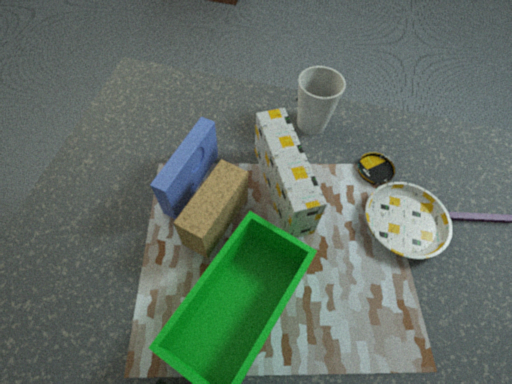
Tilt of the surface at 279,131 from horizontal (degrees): 0
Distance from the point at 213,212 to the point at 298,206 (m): 0.119
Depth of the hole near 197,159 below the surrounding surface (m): 0.004
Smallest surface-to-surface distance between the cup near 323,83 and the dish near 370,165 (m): 0.091
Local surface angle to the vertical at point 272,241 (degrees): 1
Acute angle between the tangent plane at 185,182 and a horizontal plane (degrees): 89
